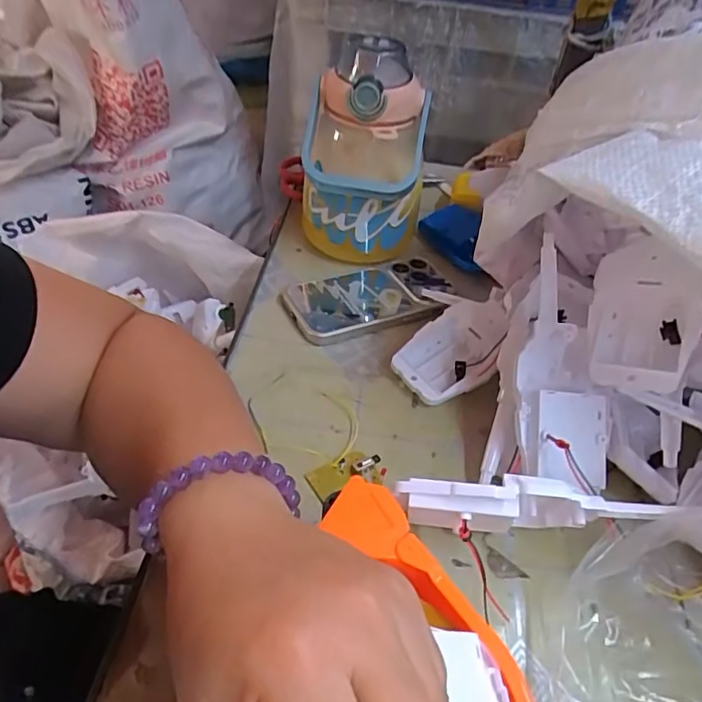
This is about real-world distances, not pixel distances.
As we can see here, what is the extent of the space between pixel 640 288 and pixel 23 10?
3.056 ft

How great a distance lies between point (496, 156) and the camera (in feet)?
2.181

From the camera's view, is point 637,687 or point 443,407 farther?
point 443,407

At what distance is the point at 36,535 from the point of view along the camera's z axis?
16.26 inches

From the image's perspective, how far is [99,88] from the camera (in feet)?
2.509

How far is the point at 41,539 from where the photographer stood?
16.22 inches

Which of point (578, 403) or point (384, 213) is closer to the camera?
point (578, 403)

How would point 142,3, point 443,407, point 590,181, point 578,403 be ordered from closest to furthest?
point 590,181 < point 578,403 < point 443,407 < point 142,3

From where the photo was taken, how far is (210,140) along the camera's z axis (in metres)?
0.890

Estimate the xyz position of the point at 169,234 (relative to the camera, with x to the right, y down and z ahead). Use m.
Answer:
(-0.200, -0.129, 0.621)

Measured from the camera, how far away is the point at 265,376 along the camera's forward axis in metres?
0.422

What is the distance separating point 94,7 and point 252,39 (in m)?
0.683

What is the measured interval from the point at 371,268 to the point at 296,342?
0.118 metres

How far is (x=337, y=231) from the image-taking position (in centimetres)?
51.6

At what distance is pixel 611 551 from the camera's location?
0.295m

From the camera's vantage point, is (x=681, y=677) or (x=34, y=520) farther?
(x=34, y=520)

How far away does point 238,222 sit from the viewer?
38.07 inches

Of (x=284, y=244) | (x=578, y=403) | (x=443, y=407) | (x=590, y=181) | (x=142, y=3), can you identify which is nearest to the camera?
(x=590, y=181)

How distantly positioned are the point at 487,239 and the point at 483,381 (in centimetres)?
10.4

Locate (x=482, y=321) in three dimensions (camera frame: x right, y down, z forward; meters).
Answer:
(0.103, -0.023, 0.437)

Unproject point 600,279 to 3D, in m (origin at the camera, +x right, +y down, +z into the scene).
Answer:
(0.160, -0.046, 0.360)

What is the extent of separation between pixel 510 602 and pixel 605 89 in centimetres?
29.8

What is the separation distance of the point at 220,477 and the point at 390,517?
8.3 cm
